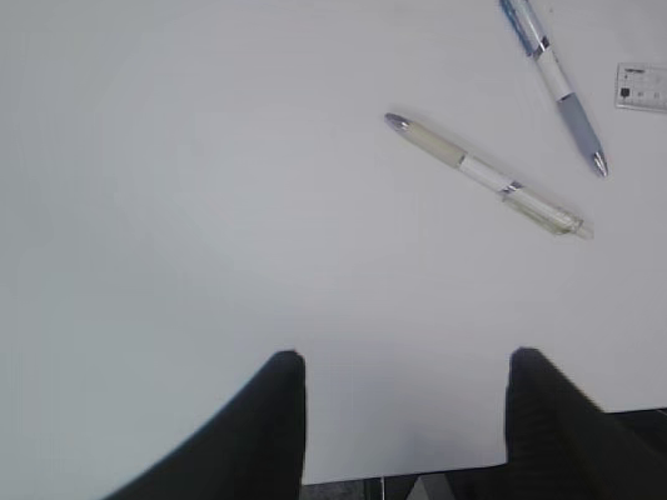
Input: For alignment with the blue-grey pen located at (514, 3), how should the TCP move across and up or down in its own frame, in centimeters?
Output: right by 7.1 centimeters; up by 6.8 centimeters
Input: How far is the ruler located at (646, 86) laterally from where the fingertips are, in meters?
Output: right by 0.157 meters
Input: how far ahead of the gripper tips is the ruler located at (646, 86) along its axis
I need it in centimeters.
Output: around 30.5 centimeters
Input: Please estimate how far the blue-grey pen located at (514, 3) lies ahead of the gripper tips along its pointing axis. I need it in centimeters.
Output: around 31.1 centimeters
